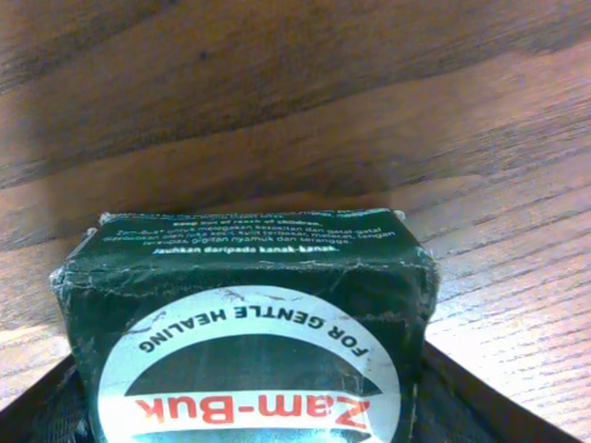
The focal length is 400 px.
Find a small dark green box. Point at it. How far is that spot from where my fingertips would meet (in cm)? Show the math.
Where the fingertips would meet: pixel (238, 366), depth: about 9.5 cm
Small dark green box: pixel (243, 321), depth: about 6.3 cm
Ahead = object depth - fingertip depth = 6.3 - 9.5 = -3.2 cm
Right of the fingertips: about 0.1 cm
Down from the fingertips: about -1.9 cm
Distance = sqrt(ahead^2 + right^2 + down^2) = sqrt((-3.2)^2 + 0.1^2 + (-1.9)^2) = 3.7 cm
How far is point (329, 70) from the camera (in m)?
0.07
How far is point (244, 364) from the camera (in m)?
0.07
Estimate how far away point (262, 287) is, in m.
0.06
